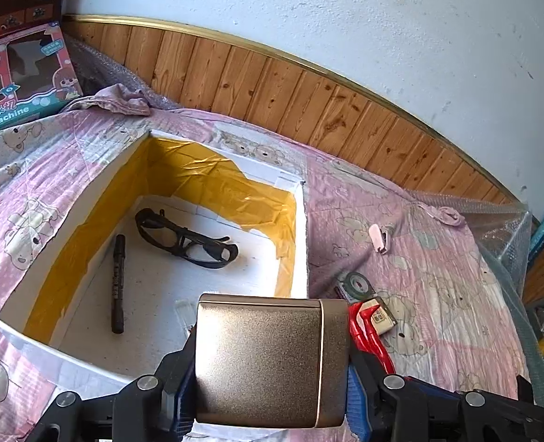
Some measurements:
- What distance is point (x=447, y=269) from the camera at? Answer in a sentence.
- That's 62.2 centimetres.
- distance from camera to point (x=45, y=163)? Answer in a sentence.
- It's 39.3 centimetres away.
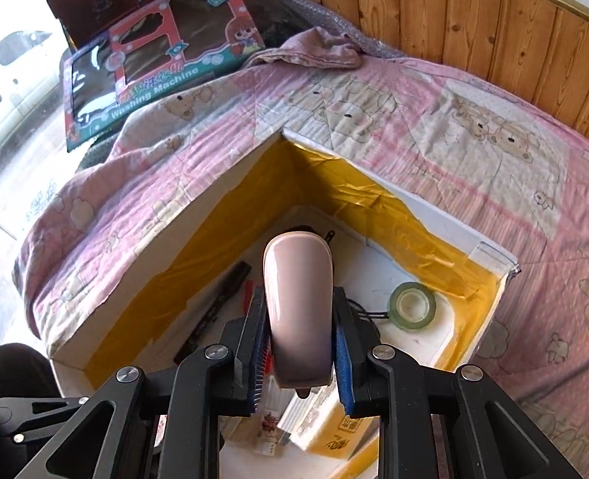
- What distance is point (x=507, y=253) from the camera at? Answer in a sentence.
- That's 15.9 centimetres.
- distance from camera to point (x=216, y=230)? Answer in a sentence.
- It's 26.7 centimetres away.
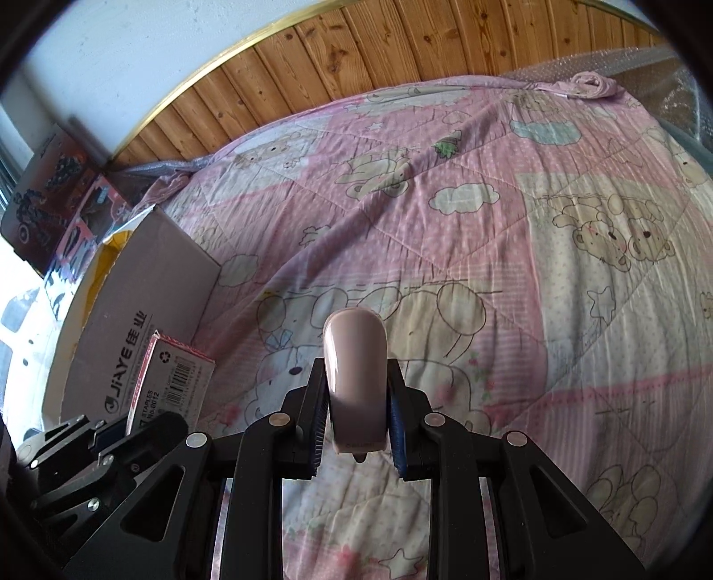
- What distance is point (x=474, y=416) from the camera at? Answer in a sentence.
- That's 14.6 centimetres.
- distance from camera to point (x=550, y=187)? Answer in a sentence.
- It's 20.5 centimetres away.
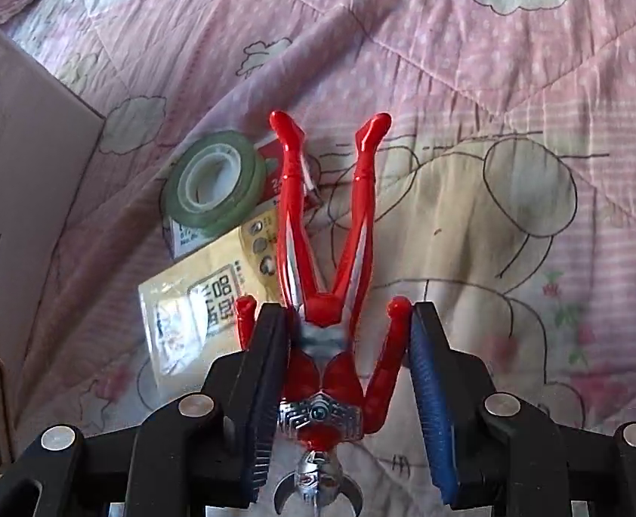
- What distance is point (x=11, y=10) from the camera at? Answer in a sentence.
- That's 51.3 centimetres.
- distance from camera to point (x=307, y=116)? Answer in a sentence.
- It's 21.5 centimetres away.
